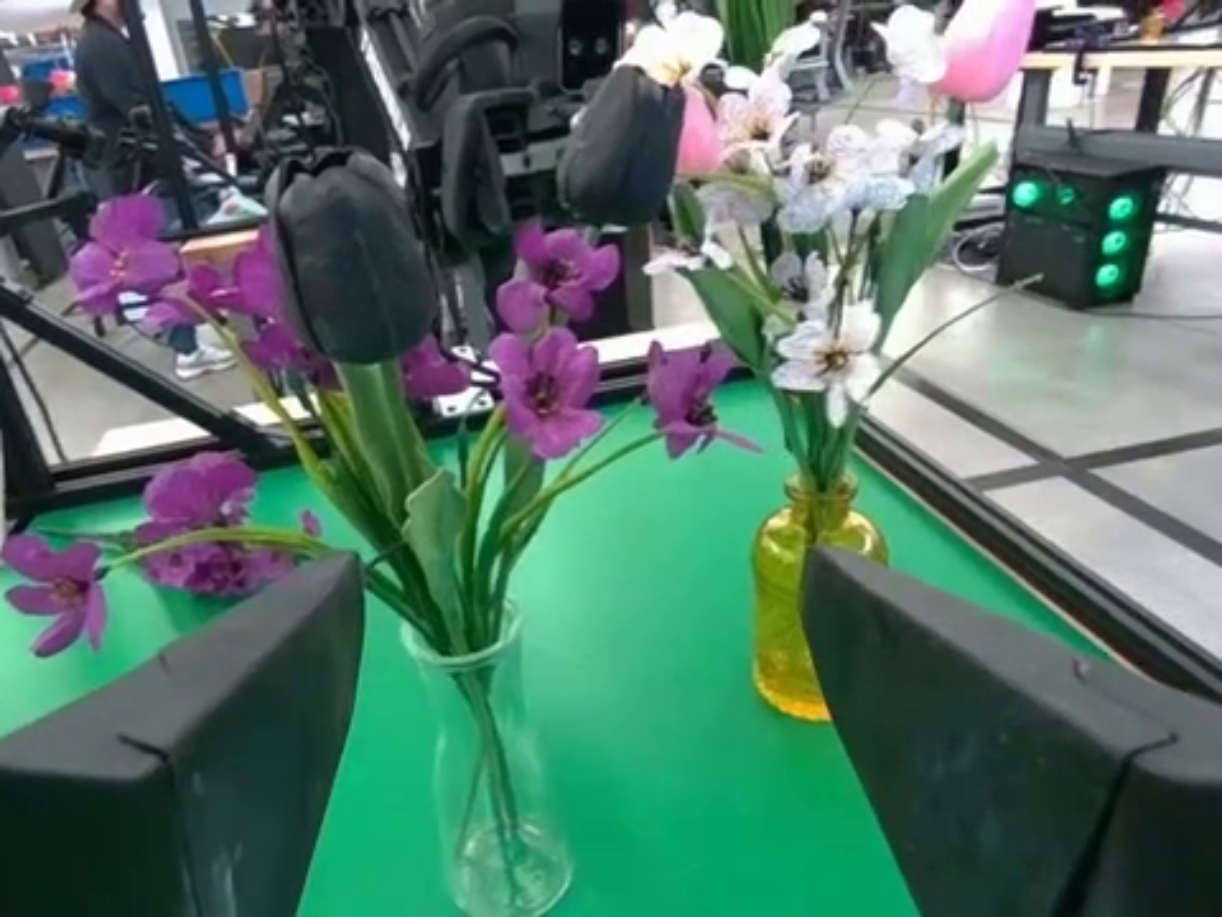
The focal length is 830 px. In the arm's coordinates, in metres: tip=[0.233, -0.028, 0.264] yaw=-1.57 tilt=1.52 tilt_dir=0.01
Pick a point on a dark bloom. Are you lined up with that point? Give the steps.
Dark bloom: pixel (350, 255)
Where the gripper would land if lowered vertically: below the image
Offset right in the image ≈ -0.034 m
Offset up in the image ≈ 0.071 m
Image right, in the arm's axes = (cos(yaw), sin(yaw)) = (cos(-1.57), sin(-1.57)) = (0.001, -1.000)
Image up, in the arm's axes = (-sin(yaw), cos(yaw)) = (1.000, 0.001)
Move = offset right × image right + offset up × image up = -0.034 × (0.001, -1.000) + 0.071 × (1.000, 0.001) = (0.071, 0.034) m
Goal = tip + move = (0.233, -0.028) + (0.071, 0.034) = (0.304, 0.006) m
Length of the move = √(0.071² + 0.034²) = 0.079 m
Lined up (within 0.02 m)? 0.079 ≥ 0.02, so no
